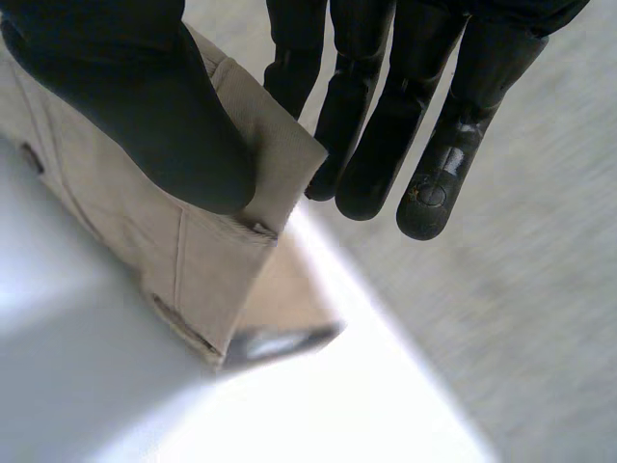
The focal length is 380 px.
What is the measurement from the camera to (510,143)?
54.3 cm

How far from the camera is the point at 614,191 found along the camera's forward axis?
507 mm

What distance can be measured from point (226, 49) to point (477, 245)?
0.540 meters

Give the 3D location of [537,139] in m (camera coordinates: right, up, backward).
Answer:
(0.328, 0.126, -0.531)

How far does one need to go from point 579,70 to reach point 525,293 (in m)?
0.316

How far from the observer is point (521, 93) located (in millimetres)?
532

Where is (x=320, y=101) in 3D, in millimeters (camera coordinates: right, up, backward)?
(26, 210, -630)

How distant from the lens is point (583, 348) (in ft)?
1.766

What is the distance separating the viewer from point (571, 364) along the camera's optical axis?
54.5 cm

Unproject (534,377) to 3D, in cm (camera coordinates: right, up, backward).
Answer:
(34.4, -22.4, -56.4)

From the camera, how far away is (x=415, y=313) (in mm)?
615

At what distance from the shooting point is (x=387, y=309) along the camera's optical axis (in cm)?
63.0

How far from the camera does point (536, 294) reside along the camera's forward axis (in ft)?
1.811

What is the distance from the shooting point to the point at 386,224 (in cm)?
61.6

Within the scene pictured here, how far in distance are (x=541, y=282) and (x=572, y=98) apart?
25.8 centimetres

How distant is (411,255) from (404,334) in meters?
0.133

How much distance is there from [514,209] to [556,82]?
18.1 centimetres

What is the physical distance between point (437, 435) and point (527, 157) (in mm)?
419
